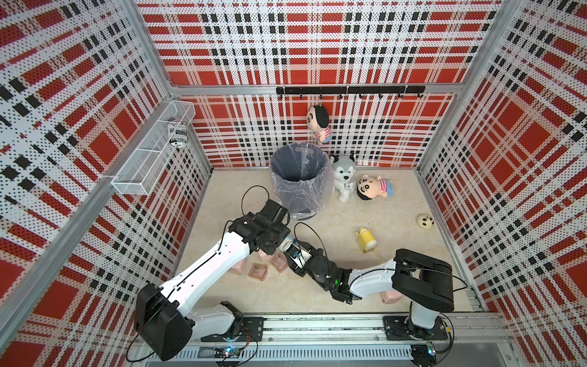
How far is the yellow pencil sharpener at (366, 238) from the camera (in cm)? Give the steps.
Opposite edges: (362, 227), (369, 249)
Real span ≈ 8.9 cm
Span in pixels = √((369 - 362)² + (249 - 227)²) = 23 px
Focal length ≈ 220 px
Depth = focal length × real span / span in pixels = 220 × 8.9 / 23 = 85.1 cm
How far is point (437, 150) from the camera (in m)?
1.14
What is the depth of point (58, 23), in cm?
52.1
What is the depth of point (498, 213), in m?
0.79
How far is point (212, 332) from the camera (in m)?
0.58
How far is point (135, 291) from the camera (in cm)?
74.1
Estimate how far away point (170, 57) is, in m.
0.83
